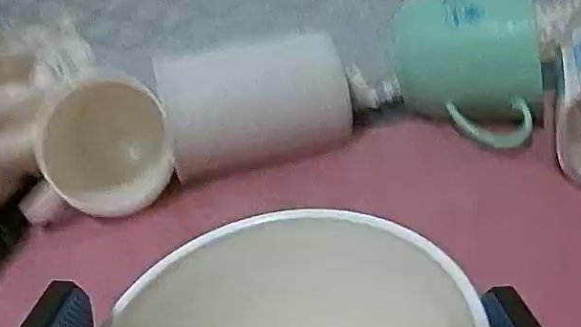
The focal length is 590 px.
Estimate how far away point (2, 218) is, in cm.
34.0
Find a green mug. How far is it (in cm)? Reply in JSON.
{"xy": [462, 45], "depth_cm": 32.5}
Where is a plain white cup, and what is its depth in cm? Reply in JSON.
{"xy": [101, 144], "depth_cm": 34.0}
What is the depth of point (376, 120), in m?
0.400
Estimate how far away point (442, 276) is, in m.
0.113
